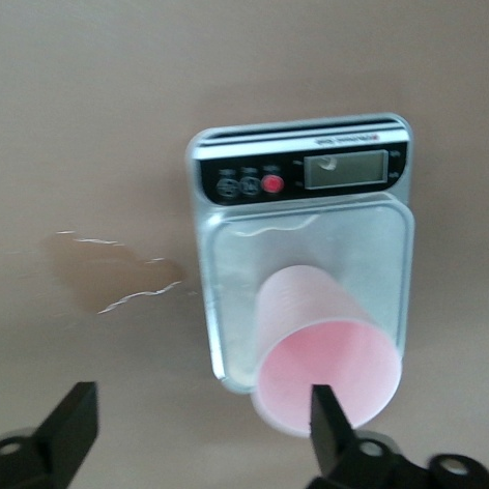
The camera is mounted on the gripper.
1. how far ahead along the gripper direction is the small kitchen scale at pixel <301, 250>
roughly 117 mm
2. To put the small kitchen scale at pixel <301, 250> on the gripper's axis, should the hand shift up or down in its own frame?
up
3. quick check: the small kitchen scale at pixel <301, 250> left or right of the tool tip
right
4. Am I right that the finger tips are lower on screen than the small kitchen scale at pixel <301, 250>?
yes
